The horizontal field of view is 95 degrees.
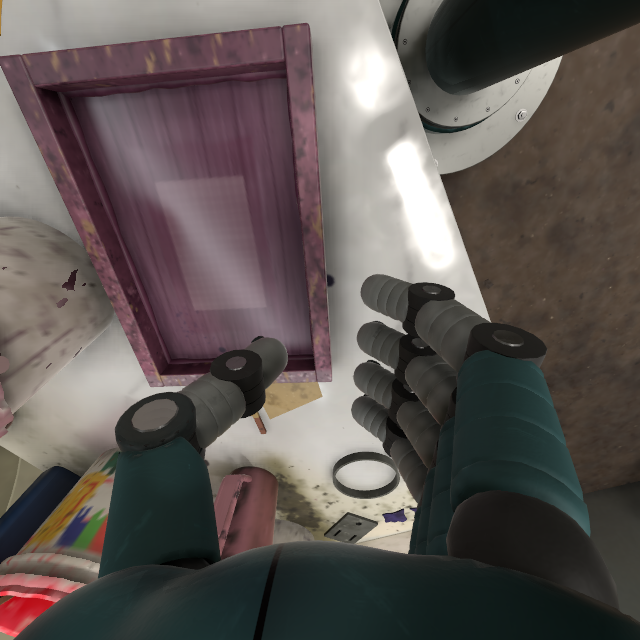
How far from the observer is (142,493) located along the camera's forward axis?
71 millimetres

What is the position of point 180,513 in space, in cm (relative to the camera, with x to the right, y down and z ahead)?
(-3.3, 4.5, 6.9)

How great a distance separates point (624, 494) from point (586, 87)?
1.784 metres

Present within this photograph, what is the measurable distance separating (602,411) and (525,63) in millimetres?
1415

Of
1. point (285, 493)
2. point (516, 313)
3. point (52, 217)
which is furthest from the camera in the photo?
point (516, 313)

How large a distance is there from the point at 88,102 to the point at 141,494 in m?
0.220

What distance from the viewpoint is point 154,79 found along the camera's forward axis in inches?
6.21

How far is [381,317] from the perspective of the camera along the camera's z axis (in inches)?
9.43

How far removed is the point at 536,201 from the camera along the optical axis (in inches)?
32.77

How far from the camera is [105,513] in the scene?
0.272 metres

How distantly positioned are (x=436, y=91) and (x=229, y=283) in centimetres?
66.3

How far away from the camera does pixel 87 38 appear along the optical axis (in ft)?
0.526

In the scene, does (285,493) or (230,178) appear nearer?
(230,178)

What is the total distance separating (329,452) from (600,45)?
1.050 metres

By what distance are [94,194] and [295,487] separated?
0.354 metres

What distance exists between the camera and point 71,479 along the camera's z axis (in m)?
0.356

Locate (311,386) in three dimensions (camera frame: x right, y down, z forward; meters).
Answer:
(-0.008, 0.063, 0.279)

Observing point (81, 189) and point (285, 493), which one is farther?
point (285, 493)

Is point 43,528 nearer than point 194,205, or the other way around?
point 194,205

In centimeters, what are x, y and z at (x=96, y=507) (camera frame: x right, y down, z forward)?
(-20.8, 17.4, 27.3)

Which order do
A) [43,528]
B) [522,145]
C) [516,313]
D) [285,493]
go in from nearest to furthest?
[43,528]
[285,493]
[522,145]
[516,313]

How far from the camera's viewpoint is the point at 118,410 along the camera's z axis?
305mm

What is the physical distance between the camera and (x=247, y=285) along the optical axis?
8.96 inches
